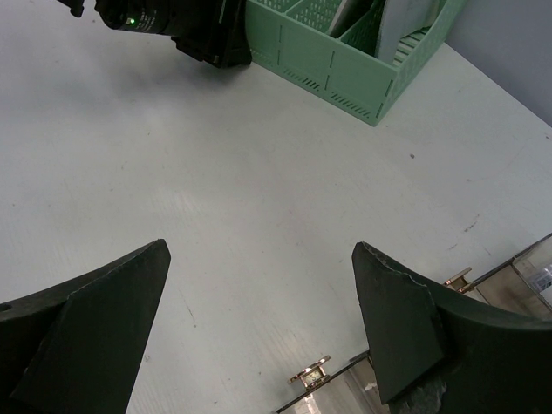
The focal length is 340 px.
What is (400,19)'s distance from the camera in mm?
407

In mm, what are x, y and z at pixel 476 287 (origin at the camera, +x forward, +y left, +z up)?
(349, -207, -83)

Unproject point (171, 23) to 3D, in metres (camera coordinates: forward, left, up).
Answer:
(0.373, 0.114, 0.200)

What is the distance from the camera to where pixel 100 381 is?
0.306 feet

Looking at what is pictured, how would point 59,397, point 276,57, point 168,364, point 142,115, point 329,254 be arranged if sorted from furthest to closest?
point 276,57, point 142,115, point 329,254, point 168,364, point 59,397

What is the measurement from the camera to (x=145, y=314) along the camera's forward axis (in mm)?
125

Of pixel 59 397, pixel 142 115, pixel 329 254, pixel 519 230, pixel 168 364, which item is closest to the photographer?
pixel 59 397

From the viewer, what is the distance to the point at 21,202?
369 mm

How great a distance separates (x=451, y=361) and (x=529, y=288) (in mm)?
294

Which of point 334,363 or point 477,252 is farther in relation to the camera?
point 477,252

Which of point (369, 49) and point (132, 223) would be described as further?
point (369, 49)

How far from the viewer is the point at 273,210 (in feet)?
1.261

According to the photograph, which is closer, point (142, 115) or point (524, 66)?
point (142, 115)

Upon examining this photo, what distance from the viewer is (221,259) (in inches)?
13.79

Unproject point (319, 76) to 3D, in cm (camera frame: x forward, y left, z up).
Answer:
(45.6, -5.8, 17.4)

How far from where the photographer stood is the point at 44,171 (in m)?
0.392

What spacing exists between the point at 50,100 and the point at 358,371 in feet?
1.624

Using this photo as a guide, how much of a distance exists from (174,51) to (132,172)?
226mm

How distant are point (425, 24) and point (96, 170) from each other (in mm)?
544

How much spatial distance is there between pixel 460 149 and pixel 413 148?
6.5cm

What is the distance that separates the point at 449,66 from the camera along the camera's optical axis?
1.760 feet

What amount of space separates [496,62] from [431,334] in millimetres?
590

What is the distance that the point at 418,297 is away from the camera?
0.088m
